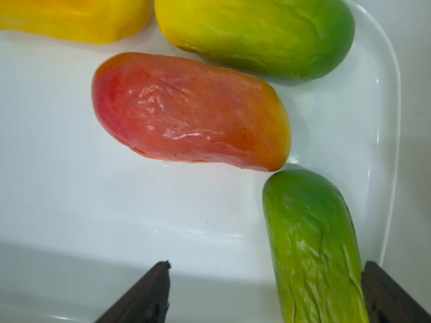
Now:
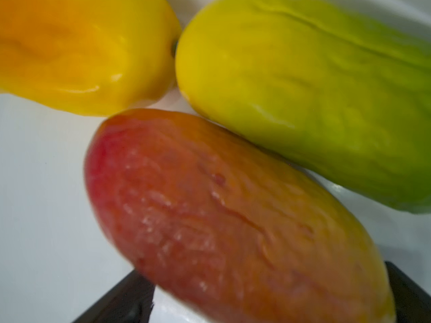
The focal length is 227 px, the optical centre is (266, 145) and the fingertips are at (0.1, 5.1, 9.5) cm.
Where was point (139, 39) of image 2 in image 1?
out of view
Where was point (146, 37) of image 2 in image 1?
out of view
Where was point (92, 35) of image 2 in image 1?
out of view
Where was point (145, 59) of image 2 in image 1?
out of view
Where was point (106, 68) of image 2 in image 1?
out of view
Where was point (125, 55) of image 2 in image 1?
out of view
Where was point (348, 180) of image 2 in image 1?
[267, 61]
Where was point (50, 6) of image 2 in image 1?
out of view
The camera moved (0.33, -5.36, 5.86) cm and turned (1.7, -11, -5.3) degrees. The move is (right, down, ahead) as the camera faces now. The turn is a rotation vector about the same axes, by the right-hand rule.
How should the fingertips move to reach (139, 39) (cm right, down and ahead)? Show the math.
In image 1: out of view, so can't triangulate
Depth by eye ~ 8.5 cm
Right of the camera ~ -4.7 cm
Down from the camera ~ -3.7 cm
From the fingertips = (right, down, depth) - fingertips = (-4.7, -3.7, 8.5) - (0.1, 5.1, 9.5) = (-4.8, -8.8, -1.0) cm
Would closing now pinch that exact spot? no
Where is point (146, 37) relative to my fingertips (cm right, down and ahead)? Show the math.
In image 1: out of view, so can't triangulate
Depth by eye ~ 8.6 cm
Right of the camera ~ -4.5 cm
Down from the camera ~ -3.8 cm
From the fingertips = (right, down, depth) - fingertips = (-4.5, -3.8, 8.6) - (0.1, 5.1, 9.5) = (-4.6, -8.9, -0.9) cm
Would closing now pinch that exact spot? no
